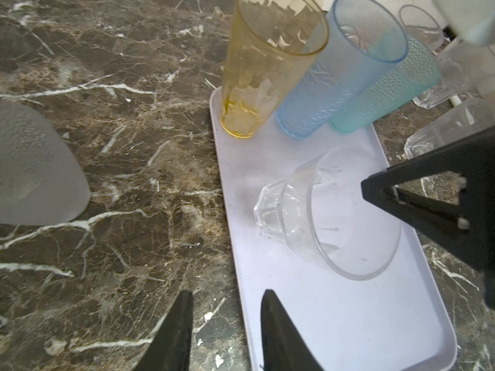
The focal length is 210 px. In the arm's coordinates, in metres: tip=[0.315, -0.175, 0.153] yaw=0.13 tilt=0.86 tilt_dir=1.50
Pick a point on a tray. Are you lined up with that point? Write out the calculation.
Tray: at (378, 323)
Going straight down, the gripper lands at: (193, 286)
Offset right in the picture ≈ 0.227 m
Offset up in the picture ≈ -0.045 m
Picture right, in the arm's axes = (cos(yaw), sin(yaw)) = (cos(0.13), sin(0.13)) = (0.992, 0.130)
Picture up, in the arm's axes = (-sin(yaw), cos(yaw)) = (-0.130, 0.992)
Move = offset right · picture right + offset up · picture up = 0.227 · (0.992, 0.130) + (-0.045) · (-0.130, 0.992) = (0.231, -0.015) m
Goal = tip + move = (0.315, -0.175) + (0.231, -0.015) = (0.546, -0.190) m
Distance to move = √(0.231² + (-0.015)²) = 0.231 m
Lined up (within 0.02 m)? 0.231 ≥ 0.02, so no
